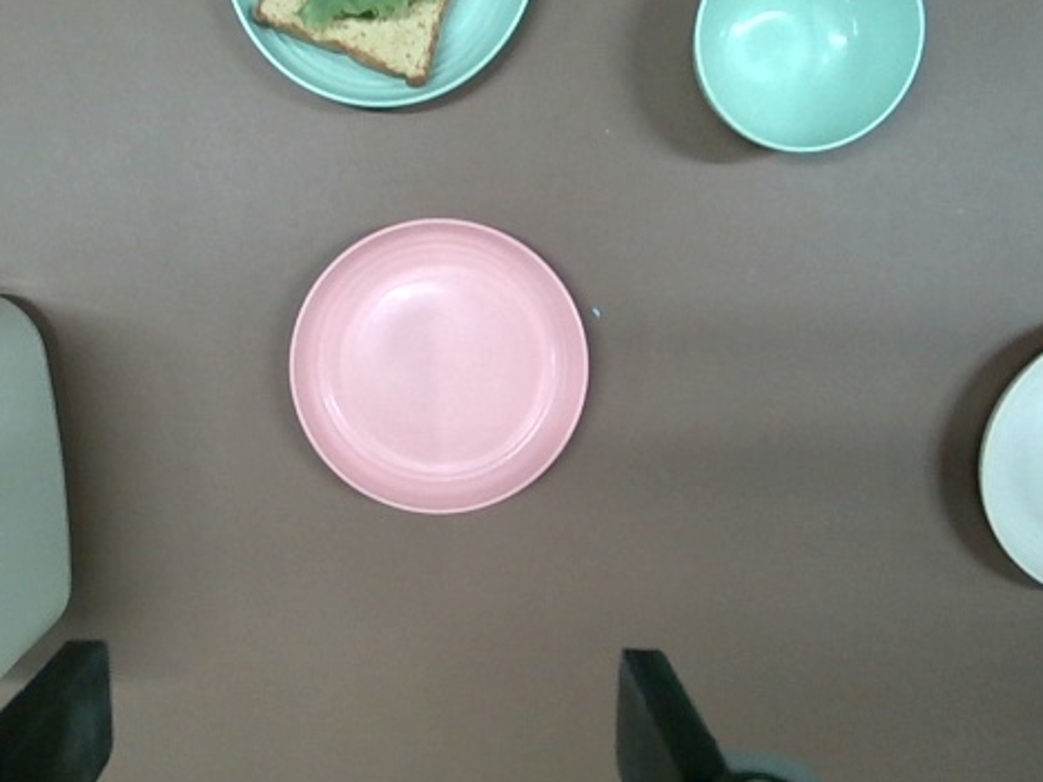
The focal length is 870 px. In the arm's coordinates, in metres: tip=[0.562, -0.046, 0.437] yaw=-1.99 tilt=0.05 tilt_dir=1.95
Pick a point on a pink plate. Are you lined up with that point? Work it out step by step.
Pink plate: pixel (440, 366)
Where the gripper would land: (425, 383)
Gap right in the image ≈ 0.010 m
Gap up in the image ≈ 0.012 m
Image right, in the arm's axes = (cos(yaw), sin(yaw)) = (cos(-1.99), sin(-1.99)) = (-0.407, -0.913)
Image up, in the arm's axes = (-sin(yaw), cos(yaw)) = (0.913, -0.407)
Move = gap right × image right + gap up × image up = 0.010 × (-0.407, -0.913) + 0.012 × (0.913, -0.407) = (0.007, -0.014) m
Target = tip + move = (0.562, -0.046) + (0.007, -0.014) = (0.569, -0.060) m
Length of the move = √(0.007² + (-0.014)²) = 0.016 m
Lined up (within 0.02 m)? 0.016 < 0.02, so yes
